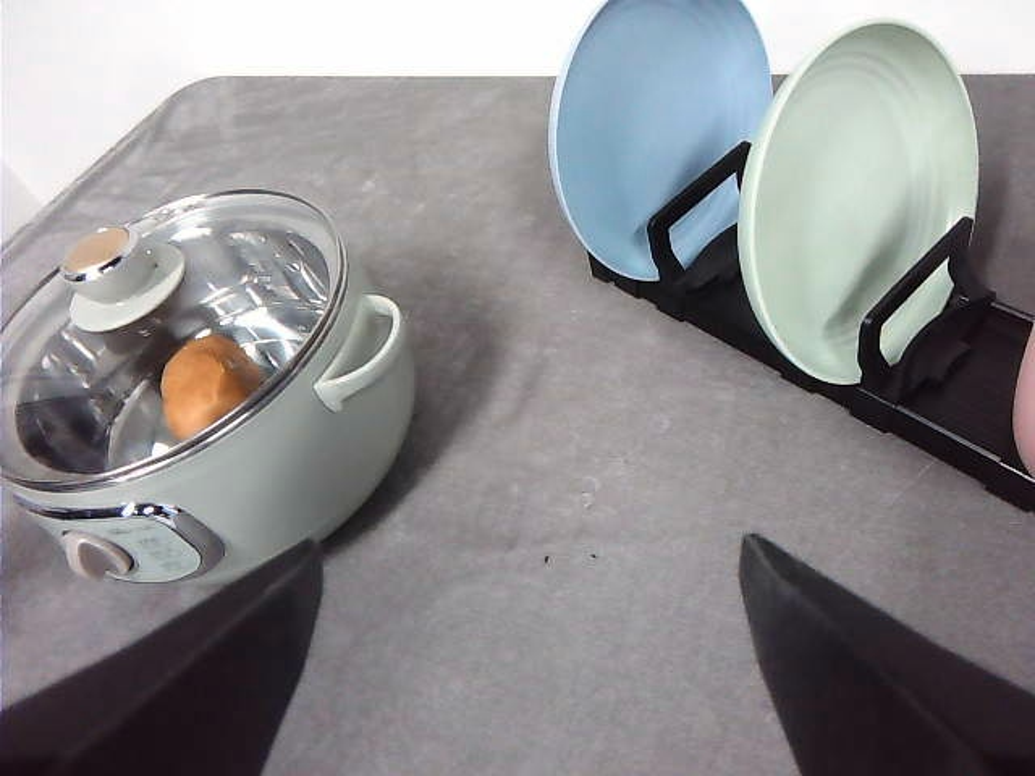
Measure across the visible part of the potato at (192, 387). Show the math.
Actual size ≈ 6.3 cm
Edge pixels: (161, 410), (243, 351)
Size in the image = √((243 - 161)² + (410 - 351)²) = 101 px
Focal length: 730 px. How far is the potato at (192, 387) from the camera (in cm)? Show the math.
Depth = focal length · actual size / size in the image = 730 · 6.3 / 101 = 45.5 cm
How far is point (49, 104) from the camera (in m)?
1.227
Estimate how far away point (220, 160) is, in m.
0.854
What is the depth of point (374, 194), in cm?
73.6
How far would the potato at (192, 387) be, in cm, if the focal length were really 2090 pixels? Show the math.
Depth = focal length · actual size / size in the image = 2090 · 6.3 / 101 = 130.4 cm
